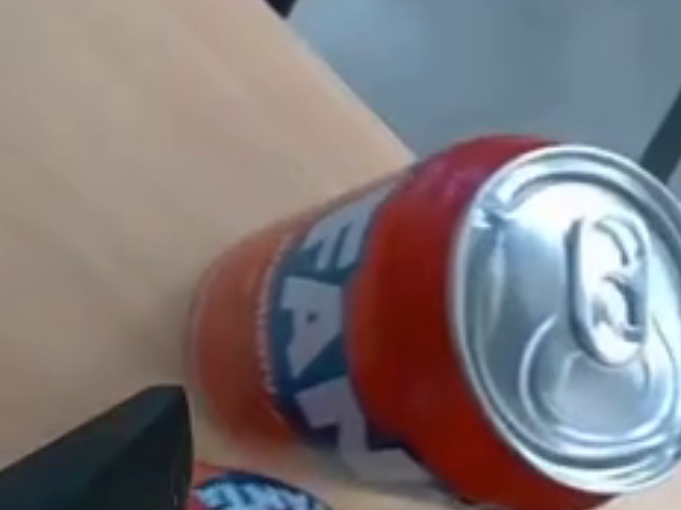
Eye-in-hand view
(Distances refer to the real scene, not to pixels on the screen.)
Measured point to point, the spot at (x=644, y=293) and the spot at (x=213, y=163) are 13.6 cm apart.
The spot at (x=511, y=48) is at a depth of 154.4 cm.
From the viewpoint of this photo, the spot at (x=69, y=287) is 23.2 cm away.
The camera is separated from the spot at (x=644, y=293) by 14.7 cm.
The image puts the spot at (x=213, y=163) at a depth of 25.2 cm.
